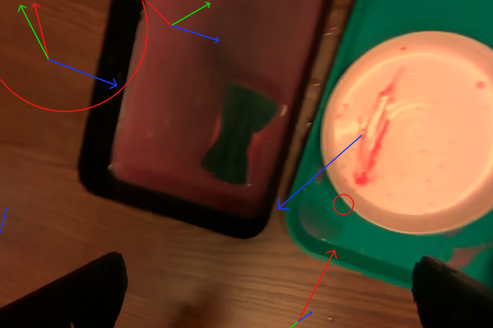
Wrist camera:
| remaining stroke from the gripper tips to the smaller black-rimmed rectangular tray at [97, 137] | 19.5 centimeters |
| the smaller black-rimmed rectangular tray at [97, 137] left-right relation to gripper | left |
